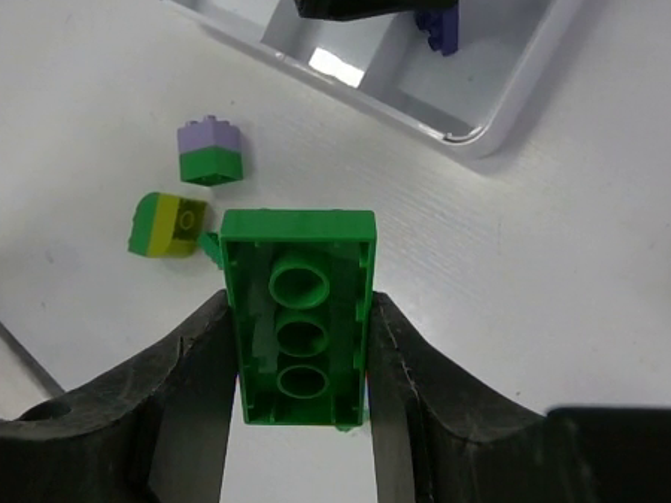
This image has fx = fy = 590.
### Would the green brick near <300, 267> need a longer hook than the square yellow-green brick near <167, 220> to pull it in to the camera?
No

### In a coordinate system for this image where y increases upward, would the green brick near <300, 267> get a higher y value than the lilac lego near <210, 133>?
No

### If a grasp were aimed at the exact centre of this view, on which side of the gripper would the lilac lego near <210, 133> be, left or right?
Left

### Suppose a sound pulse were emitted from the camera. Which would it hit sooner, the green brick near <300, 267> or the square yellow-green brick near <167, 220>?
The green brick

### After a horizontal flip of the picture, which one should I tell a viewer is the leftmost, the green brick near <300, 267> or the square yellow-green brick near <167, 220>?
The green brick

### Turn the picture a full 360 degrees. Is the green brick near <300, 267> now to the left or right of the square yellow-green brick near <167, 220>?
Right

